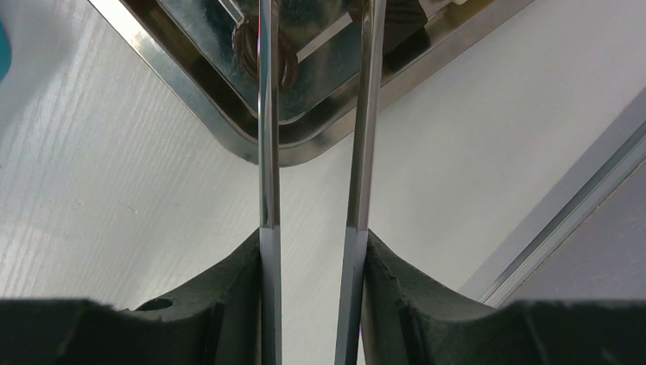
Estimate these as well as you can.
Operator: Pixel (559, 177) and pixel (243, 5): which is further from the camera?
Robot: Comparing pixel (559, 177) with pixel (243, 5), the object at greater depth is pixel (559, 177).
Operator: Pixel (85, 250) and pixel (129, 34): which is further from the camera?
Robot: Comparing pixel (85, 250) with pixel (129, 34), the object at greater depth is pixel (85, 250).
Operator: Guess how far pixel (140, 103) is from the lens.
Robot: Measured from the camera, pixel (140, 103) is 17.9 cm away.
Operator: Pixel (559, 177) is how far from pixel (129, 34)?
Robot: Pixel (129, 34) and pixel (559, 177) are 24.1 cm apart.
